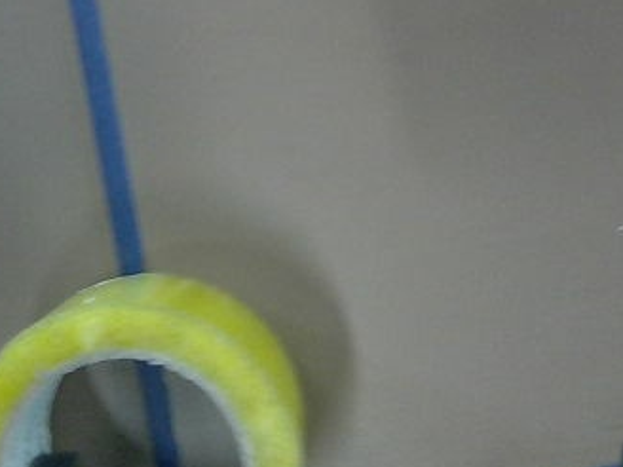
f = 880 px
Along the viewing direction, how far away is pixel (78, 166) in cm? About 31.5 cm.
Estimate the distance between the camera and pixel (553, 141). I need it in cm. About 31.1 cm.
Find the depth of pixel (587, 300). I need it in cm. About 32.0 cm.
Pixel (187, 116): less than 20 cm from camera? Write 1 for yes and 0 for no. 0
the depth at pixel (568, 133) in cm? About 31.1 cm.
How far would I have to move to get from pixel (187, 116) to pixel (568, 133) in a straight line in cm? About 13.5 cm.
